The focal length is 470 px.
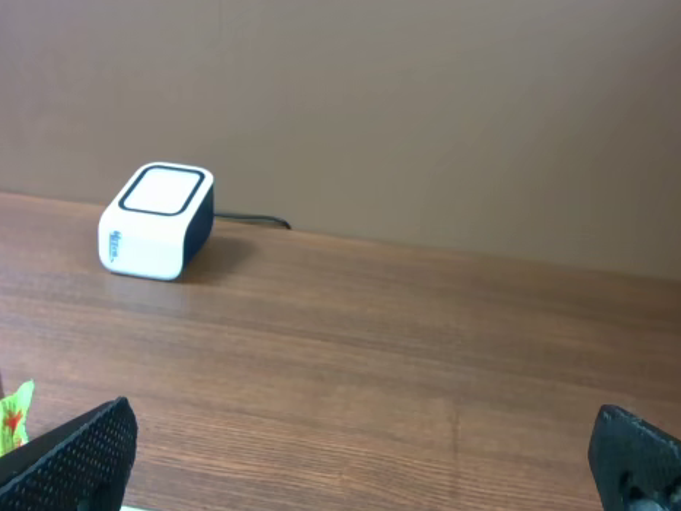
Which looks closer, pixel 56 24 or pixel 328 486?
pixel 328 486

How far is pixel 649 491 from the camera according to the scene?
0.241 feet

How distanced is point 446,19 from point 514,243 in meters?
0.287

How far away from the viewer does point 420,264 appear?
580mm

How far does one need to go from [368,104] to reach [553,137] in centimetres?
22.5

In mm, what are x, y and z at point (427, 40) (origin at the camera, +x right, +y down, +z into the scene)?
(99, -241, 522)

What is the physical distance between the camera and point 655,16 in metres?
0.482

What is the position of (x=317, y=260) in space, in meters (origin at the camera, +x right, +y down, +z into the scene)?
(-0.027, 0.006, 0.568)

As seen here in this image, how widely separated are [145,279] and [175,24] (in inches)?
11.70

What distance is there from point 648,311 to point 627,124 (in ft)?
0.715

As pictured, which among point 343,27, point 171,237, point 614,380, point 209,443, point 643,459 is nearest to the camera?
point 643,459

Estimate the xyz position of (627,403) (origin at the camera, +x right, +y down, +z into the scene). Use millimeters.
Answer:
(241, 124, 382)

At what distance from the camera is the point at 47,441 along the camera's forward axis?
2.96 inches

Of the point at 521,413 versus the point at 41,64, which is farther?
the point at 41,64

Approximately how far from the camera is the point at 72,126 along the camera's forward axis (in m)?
0.622

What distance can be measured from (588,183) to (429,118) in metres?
0.213

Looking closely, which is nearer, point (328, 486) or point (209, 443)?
point (328, 486)

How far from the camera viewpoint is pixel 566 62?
1.682 ft

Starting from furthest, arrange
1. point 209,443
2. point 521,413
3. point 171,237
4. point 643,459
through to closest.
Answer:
point 171,237
point 521,413
point 209,443
point 643,459

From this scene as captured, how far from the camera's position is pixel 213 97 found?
1.910 feet

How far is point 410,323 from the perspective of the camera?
0.464 meters

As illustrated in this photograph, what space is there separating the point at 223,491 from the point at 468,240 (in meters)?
0.443

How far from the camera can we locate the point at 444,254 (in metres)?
0.612
